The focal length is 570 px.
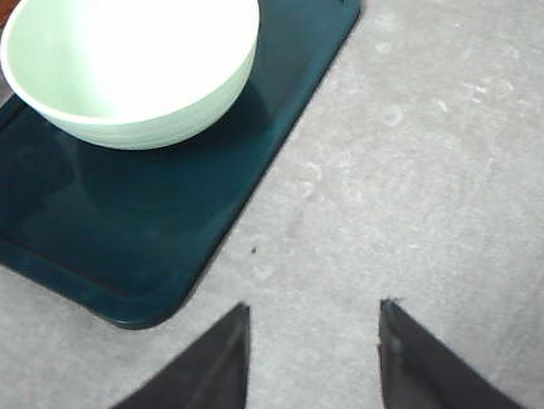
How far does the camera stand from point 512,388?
0.257 meters

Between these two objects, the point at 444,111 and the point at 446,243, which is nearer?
the point at 446,243

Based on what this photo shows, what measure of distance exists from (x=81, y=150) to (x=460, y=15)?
257 millimetres

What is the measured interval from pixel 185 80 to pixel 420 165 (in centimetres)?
14.9

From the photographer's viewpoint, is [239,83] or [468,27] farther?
[468,27]

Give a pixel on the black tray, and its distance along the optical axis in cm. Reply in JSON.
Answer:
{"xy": [60, 224], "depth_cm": 31.5}

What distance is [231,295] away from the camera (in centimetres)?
29.2

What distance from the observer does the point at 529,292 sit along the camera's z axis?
278 mm

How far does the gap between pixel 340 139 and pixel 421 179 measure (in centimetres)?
5.3

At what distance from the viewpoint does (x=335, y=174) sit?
1.053 feet

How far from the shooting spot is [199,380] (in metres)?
0.092

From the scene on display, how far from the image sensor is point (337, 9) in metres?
0.379

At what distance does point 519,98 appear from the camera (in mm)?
336

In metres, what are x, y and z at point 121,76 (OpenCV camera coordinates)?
(-0.091, -0.077, 0.352)

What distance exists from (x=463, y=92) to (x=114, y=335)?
24.0 cm

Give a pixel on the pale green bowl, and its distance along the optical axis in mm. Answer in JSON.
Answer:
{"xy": [131, 38], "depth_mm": 355}

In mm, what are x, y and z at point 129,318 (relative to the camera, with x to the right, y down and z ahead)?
(-67, 54, 280)

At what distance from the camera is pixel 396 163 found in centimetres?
32.1

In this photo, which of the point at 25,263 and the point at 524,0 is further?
the point at 524,0
